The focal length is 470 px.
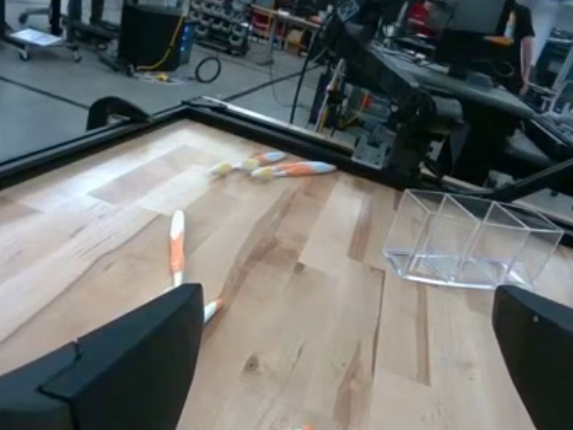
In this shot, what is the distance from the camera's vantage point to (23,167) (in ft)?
1.345

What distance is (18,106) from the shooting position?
2.183 meters

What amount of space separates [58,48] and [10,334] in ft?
10.502

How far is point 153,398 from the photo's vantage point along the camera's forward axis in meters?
0.082

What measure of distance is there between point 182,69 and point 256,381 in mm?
3279

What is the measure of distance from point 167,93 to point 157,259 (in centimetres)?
261.3

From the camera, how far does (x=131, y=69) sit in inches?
117.46

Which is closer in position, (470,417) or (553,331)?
(553,331)

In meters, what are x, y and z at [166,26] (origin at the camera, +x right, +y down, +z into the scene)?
(-0.775, -1.214, 3.075)

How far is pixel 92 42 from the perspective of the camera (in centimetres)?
329.9

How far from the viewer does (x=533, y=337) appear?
0.089 m

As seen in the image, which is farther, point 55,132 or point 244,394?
point 55,132

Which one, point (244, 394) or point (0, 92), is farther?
point (0, 92)

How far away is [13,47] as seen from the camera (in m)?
2.826

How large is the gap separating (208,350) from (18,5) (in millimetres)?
4089

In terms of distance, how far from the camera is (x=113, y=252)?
0.334m

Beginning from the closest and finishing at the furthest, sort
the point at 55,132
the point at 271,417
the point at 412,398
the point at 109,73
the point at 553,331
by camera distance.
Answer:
the point at 553,331, the point at 271,417, the point at 412,398, the point at 55,132, the point at 109,73

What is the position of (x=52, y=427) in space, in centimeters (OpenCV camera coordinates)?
(-2.7, 2.5, 5.6)

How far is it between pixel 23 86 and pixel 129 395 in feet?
8.995

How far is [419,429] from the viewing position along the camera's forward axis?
0.246 meters

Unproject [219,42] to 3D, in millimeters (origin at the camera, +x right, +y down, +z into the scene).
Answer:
(-521, -1355, 3737)

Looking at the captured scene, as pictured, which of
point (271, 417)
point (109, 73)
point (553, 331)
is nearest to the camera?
point (553, 331)
